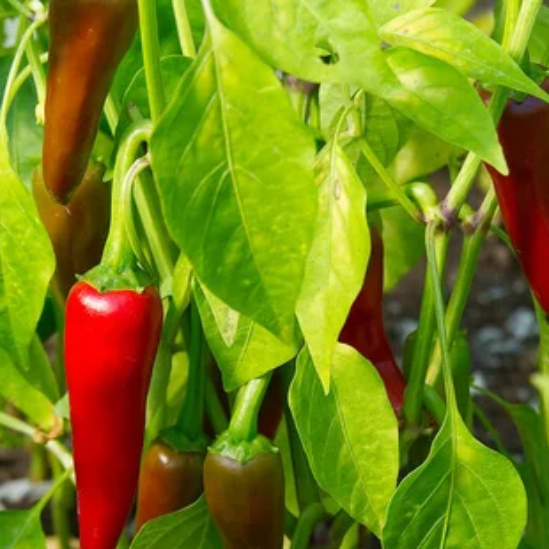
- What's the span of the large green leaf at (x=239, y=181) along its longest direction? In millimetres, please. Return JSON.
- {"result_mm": 75}
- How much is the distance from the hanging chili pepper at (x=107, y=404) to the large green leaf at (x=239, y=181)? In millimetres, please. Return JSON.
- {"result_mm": 125}
